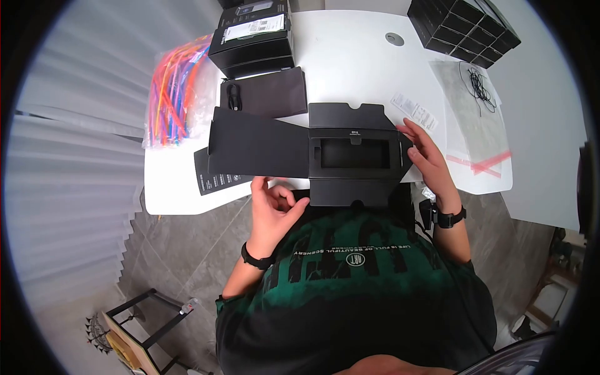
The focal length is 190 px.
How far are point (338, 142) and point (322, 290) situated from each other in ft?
0.968

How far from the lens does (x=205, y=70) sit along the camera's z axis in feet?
1.325

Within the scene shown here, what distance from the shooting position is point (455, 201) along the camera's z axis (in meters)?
0.280

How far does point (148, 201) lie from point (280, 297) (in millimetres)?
509

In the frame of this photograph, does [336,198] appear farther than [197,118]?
No

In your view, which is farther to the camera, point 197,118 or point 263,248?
point 197,118

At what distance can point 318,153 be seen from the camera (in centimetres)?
35.9

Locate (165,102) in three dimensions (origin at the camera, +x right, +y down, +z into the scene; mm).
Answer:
(-368, -241, 394)

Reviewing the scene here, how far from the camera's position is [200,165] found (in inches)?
14.60

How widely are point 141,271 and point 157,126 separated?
167.8cm

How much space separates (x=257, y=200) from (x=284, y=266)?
112 mm

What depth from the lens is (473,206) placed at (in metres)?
0.978

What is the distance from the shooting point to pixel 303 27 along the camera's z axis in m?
0.407

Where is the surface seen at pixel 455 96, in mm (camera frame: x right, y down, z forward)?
(434, -258, 351)

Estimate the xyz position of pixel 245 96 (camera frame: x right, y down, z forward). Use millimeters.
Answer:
(-126, -220, 404)

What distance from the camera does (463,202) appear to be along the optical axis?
3.303 ft

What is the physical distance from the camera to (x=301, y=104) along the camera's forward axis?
38.9 cm

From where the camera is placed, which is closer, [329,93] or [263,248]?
[263,248]

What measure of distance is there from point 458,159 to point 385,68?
29.7 cm

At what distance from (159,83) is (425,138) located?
66.0 cm

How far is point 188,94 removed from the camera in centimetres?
41.1
